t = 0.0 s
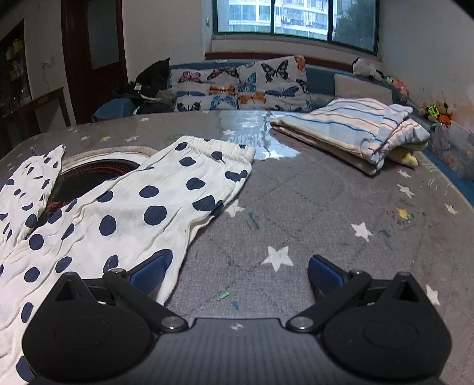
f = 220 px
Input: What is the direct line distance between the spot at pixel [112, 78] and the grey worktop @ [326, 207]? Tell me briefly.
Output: Roughly 259.6 centimetres in a straight line.
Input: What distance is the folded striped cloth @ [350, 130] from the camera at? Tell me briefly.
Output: 26.9 centimetres or so.
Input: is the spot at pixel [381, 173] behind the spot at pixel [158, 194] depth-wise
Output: Yes
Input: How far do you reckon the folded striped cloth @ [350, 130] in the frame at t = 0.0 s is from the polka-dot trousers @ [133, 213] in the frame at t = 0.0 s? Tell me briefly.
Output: I get 29.1 centimetres.
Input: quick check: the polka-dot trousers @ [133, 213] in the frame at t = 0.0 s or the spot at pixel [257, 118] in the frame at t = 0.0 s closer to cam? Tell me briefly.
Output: The polka-dot trousers @ [133, 213] in the frame at t = 0.0 s sits closer.
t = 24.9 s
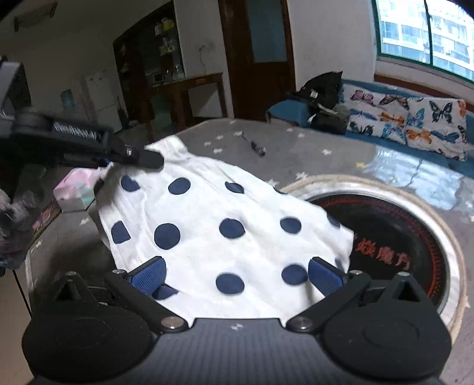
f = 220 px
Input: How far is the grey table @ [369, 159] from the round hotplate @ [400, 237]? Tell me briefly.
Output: About 22.0 centimetres, straight-line.
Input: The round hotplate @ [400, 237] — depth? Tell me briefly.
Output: Close to 23.1 centimetres.
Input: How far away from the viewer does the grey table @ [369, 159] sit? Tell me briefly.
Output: 39.3 centimetres from the camera.
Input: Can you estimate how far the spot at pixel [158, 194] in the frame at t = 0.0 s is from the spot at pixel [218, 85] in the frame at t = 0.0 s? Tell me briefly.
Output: About 162.3 centimetres.
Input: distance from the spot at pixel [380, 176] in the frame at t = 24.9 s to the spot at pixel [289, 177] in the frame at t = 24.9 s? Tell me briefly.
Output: I'd say 17.9 centimetres.
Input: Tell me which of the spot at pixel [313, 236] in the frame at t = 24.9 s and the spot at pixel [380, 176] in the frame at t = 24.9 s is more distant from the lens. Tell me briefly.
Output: The spot at pixel [380, 176] in the frame at t = 24.9 s is the farther one.
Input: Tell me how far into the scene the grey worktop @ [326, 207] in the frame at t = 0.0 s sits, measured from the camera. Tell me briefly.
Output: 20.7 centimetres or so.
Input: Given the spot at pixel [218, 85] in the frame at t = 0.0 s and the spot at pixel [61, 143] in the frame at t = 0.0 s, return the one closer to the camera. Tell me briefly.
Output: Going with the spot at pixel [61, 143] in the frame at t = 0.0 s.
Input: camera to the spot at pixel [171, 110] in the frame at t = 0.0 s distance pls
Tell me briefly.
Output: Roughly 145.0 centimetres.
